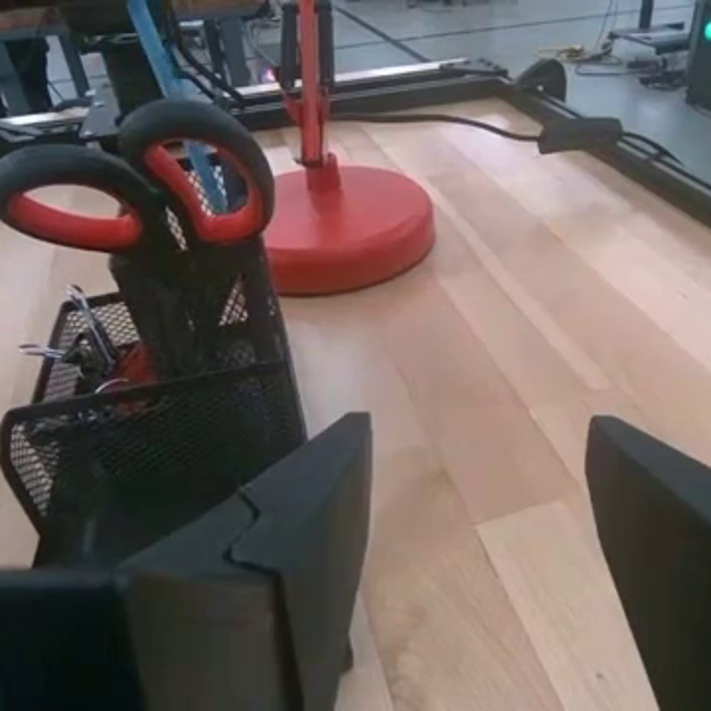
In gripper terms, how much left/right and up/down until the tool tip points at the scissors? left: 89 mm, then up: 39 mm
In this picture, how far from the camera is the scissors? 178 mm
